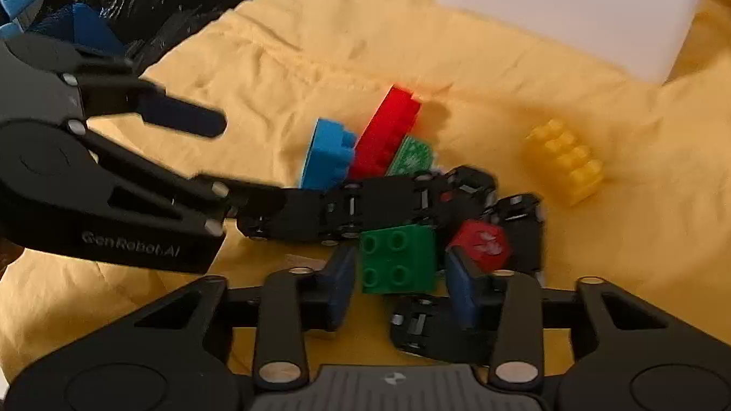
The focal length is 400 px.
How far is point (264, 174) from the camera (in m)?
0.24
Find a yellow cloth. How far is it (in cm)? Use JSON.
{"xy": [692, 222], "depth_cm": 18.7}
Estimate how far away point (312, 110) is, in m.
0.27
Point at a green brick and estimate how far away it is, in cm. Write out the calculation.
Position in the image: (398, 259)
Edge pixels: (397, 226), (399, 292)
Apparent span = sqrt((399 - 397)^2 + (292 - 226)^2) = 66 px
Physical span: about 2.9 cm
Distance from the camera = focal length * physical span / apparent span = 400 * 2.9 / 66 = 17.6 cm
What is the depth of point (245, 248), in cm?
20.3
